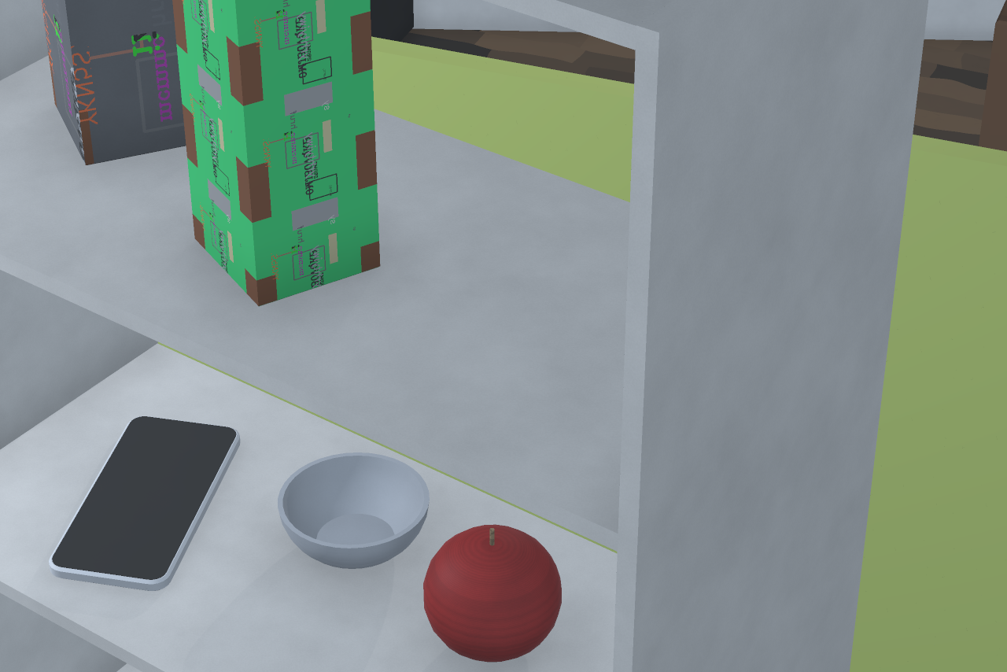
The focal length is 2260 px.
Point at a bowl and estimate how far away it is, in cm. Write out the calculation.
Location: (353, 508)
Endpoints: (278, 510), (427, 510)
Size in the image = 427 - 278 = 149 px
Actual size: about 8.6 cm
Depth = focal length * actual size / size in the image = 2260 * 8.6 / 149 = 130.4 cm
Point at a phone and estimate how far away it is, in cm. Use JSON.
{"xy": [145, 504], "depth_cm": 132.7}
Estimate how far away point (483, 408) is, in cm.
102.1
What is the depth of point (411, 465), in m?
1.37
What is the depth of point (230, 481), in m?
1.36
